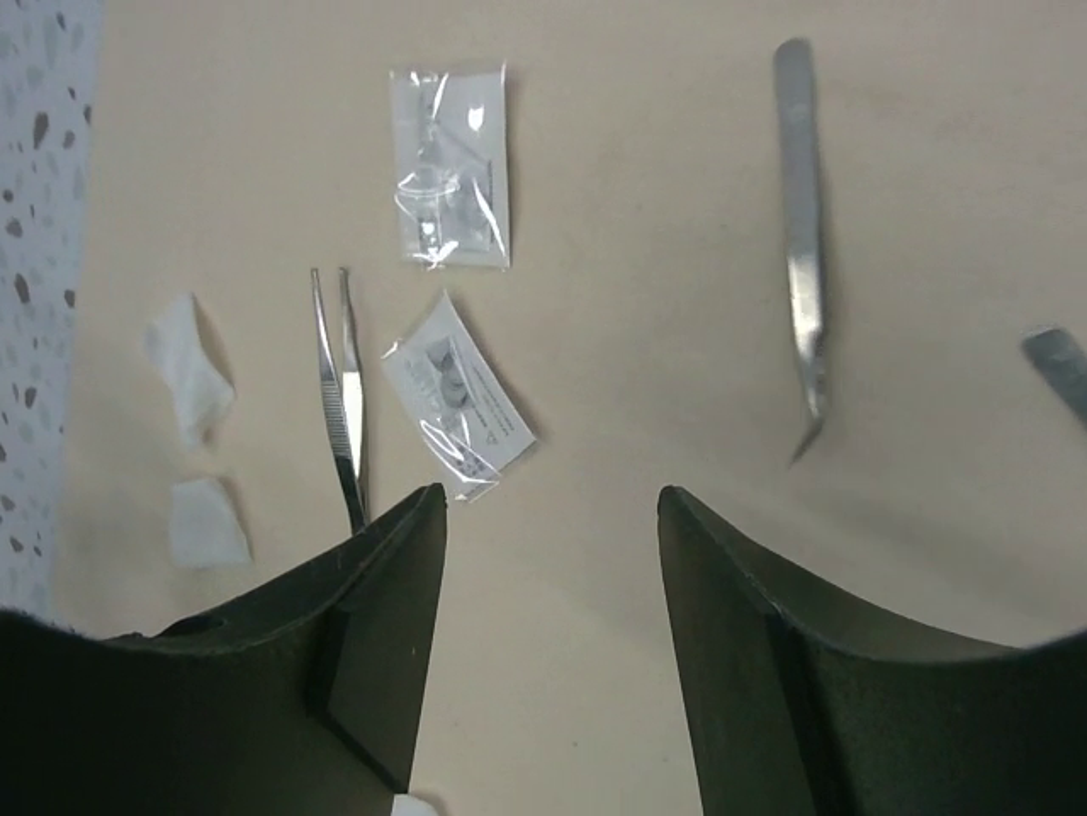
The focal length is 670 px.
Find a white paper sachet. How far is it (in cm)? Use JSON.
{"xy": [194, 381], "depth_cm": 33.0}
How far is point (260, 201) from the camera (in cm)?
29.8
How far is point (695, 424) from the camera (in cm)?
21.3
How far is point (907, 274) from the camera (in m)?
0.178
